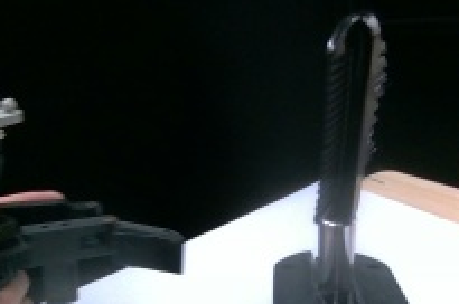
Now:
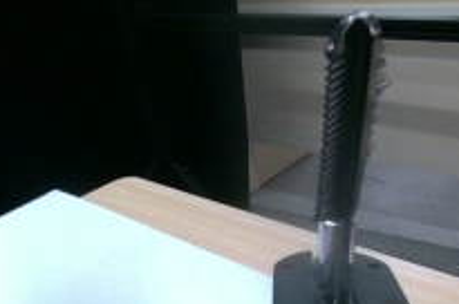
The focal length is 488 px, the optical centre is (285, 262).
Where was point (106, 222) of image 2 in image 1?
[386, 208]
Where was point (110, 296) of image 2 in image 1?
[415, 275]
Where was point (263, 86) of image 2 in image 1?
out of view
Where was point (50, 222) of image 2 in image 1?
hidden
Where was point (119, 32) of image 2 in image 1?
hidden
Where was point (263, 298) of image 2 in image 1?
out of view
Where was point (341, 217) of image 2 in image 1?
on the gripper
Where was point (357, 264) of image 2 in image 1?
on the gripper
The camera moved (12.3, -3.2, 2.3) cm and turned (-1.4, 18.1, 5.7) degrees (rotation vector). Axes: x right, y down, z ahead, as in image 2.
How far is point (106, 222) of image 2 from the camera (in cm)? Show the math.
In image 1: (386, 208)
Lens distortion: small
Corrected for the turn = (386, 208) rotated by (1.4, -18.1, -5.7) degrees = (224, 195)
Shift in x = 224 - 106 = 118 px
Pixels from centre = 224 - 285 = -61 px
Depth = (focal length * move right - pixels from centre * move ahead) / shift = (488 * 12.3 - (-61) * 2.3) / 118 = (6002.4 - (-140.3)) / 118 = 6142.7 / 118 = 52.1 cm
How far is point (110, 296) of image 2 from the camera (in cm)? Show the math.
In image 1: (415, 275)
Lens distortion: small
Corrected for the turn = (415, 275) rotated by (1.4, -18.1, -5.7) degrees = (258, 258)
Shift in x = 258 - 110 = 148 px
Pixels from centre = 258 - 285 = -27 px
Depth = (focal length * move right - pixels from centre * move ahead) / shift = (488 * 12.3 - (-27) * 2.3) / 148 = (6002.4 - (-62.1)) / 148 = 6064.5 / 148 = 41.0 cm
